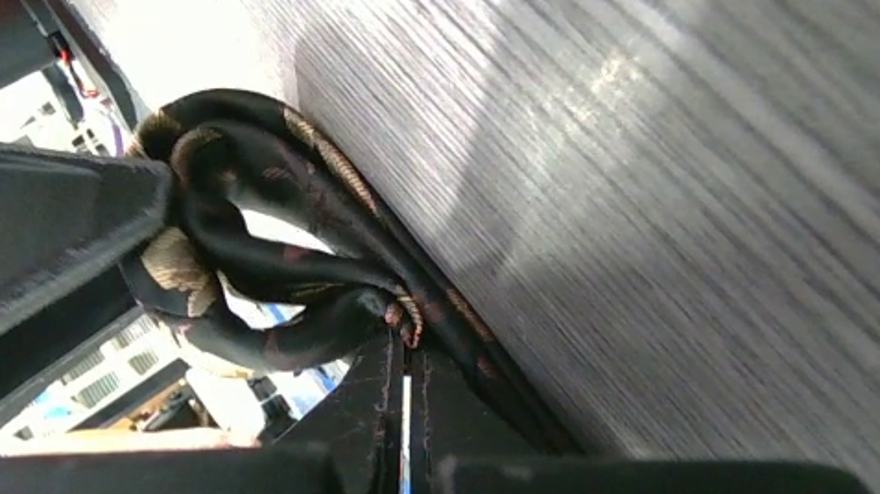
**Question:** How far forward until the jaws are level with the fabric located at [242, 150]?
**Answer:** 30 millimeters

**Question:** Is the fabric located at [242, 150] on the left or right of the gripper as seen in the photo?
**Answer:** Left

